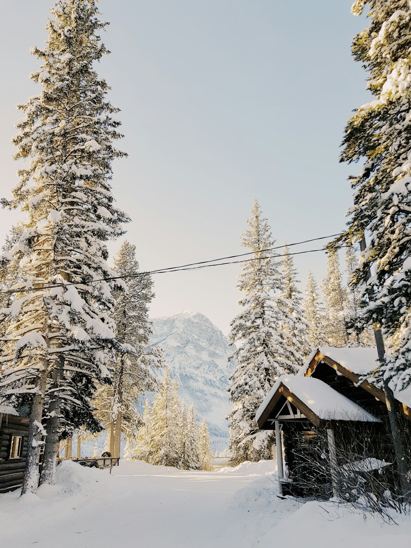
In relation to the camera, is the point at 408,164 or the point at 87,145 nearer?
the point at 408,164

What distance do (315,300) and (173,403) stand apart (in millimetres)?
19470

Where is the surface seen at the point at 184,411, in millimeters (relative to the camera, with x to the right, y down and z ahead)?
(-2661, 17651, 43084)

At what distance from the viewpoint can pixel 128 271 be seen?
30071 mm

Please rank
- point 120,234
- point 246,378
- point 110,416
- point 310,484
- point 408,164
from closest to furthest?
point 408,164, point 310,484, point 120,234, point 246,378, point 110,416

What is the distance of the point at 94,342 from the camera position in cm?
1272

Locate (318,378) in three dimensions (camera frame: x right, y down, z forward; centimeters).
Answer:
(437, 404, 1305)

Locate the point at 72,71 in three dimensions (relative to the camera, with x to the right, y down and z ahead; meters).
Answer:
(-5.80, -8.81, 14.69)

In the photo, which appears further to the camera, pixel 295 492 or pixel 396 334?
pixel 396 334

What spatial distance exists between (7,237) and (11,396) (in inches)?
683

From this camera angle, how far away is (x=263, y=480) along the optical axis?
583 inches

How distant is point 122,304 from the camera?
27655mm

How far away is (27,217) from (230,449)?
65.6ft

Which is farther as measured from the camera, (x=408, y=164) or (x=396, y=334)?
(x=396, y=334)

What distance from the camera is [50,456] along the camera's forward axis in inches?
485

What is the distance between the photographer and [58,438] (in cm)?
1460

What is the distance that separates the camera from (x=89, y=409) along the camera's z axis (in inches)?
537

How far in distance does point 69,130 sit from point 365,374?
14295 millimetres

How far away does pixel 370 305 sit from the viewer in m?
7.51

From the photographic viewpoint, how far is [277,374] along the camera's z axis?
2170 cm

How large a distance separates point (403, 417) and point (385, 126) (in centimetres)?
777

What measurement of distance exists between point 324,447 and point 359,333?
373 centimetres

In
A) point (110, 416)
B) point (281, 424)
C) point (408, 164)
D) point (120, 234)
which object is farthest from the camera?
point (110, 416)
